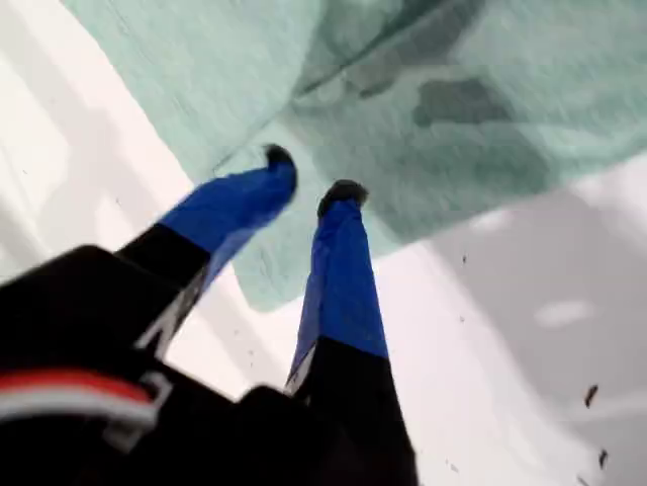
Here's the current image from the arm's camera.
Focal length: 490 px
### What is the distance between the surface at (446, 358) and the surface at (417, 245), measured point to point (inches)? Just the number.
2.5

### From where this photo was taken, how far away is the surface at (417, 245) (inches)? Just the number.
8.7

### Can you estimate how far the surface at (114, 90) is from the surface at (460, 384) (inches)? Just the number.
9.9

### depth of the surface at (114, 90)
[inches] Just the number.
11.5

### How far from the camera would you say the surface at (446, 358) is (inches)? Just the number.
9.6

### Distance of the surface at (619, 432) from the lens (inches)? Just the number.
8.4

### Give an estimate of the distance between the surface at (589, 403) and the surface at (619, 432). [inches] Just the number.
0.7

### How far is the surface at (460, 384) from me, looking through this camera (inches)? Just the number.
9.7

